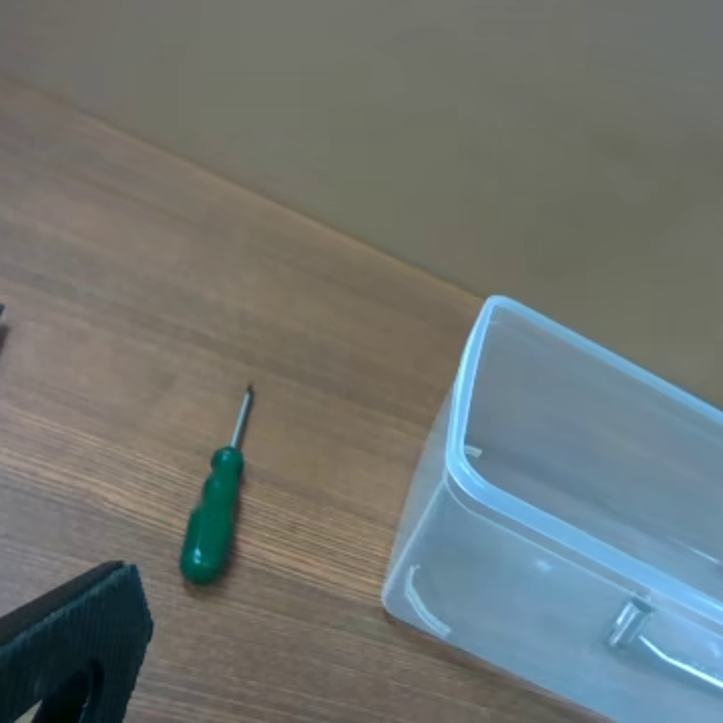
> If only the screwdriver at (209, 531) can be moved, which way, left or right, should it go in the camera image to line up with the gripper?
right
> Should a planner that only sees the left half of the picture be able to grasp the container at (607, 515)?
no
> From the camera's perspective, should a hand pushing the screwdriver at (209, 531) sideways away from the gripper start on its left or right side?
right
